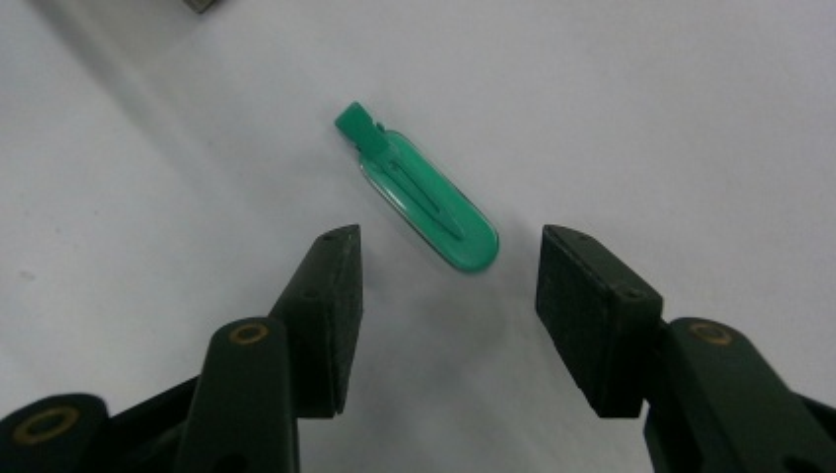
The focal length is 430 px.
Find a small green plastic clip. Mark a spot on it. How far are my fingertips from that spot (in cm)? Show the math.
Where the fingertips would meet: pixel (451, 261), depth ≈ 11.2 cm
Small green plastic clip: pixel (440, 211), depth ≈ 11.1 cm
Ahead = object depth − fingertip depth = 11.1 − 11.2 = -0.1 cm
Right of the fingertips ≈ -0.3 cm
Down from the fingertips ≈ -1.3 cm
Distance = √(ahead² + right² + down²) = √((-0.1)² + (-0.3)² + (-1.3)²) = 1.3 cm
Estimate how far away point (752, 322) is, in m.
0.114
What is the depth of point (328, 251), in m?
0.084
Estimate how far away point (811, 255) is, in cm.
11.3
